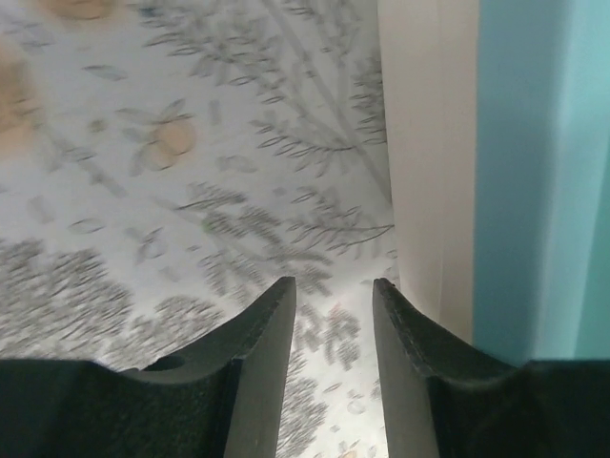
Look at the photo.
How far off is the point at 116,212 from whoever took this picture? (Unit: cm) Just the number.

13.0

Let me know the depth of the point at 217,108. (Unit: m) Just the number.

0.130

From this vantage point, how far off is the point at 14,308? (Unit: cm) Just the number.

12.9

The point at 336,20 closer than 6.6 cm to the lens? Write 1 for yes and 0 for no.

0

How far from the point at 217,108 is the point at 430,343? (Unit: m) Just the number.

0.093

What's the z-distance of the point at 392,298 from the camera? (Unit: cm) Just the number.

11.6

